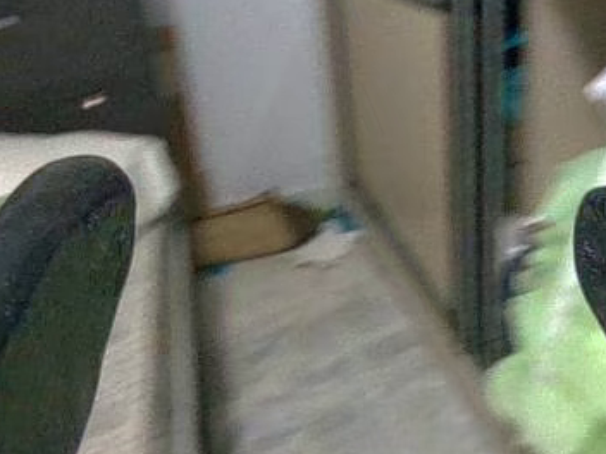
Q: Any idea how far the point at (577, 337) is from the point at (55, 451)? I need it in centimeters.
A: 81.9 cm.
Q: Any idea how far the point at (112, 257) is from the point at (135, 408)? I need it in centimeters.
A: 71.4 cm.
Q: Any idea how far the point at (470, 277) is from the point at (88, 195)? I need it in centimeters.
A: 113.3 cm.
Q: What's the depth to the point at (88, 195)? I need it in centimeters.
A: 8.9 cm.
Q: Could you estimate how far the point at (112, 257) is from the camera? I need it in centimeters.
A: 9.8 cm.
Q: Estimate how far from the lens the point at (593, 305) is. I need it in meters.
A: 0.102 m.
